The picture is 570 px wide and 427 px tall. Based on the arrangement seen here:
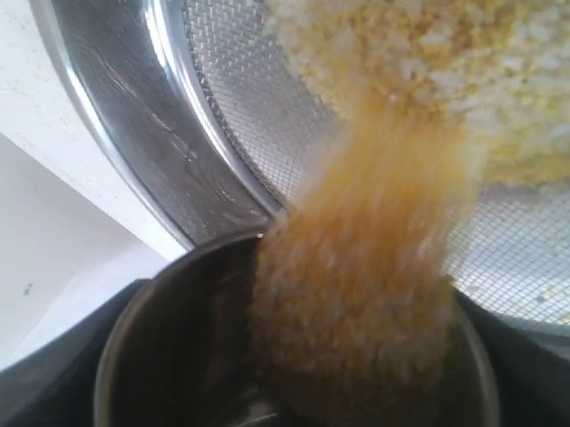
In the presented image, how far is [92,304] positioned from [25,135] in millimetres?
195

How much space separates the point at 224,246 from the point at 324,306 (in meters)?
0.027

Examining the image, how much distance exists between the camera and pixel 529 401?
0.228ft

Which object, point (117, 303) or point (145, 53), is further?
point (145, 53)

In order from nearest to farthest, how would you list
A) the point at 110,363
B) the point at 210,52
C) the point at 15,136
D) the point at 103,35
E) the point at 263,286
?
the point at 110,363, the point at 263,286, the point at 103,35, the point at 210,52, the point at 15,136

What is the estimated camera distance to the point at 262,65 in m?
0.154

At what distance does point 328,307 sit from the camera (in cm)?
9.4

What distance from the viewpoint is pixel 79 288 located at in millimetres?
477

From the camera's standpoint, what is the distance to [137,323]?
0.290 ft

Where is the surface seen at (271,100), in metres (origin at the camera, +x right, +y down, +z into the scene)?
(-0.005, -0.035, 0.165)

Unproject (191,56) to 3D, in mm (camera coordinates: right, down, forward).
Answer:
(-34, -51, 162)

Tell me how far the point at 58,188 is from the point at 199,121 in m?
0.374

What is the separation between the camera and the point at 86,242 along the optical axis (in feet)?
1.600

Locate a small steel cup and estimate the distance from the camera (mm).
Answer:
(134, 348), 88 mm

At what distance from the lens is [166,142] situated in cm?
16.9

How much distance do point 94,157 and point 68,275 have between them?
0.194 meters

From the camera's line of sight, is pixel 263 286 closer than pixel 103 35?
Yes

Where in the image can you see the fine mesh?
(250, 116)

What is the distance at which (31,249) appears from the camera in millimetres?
459
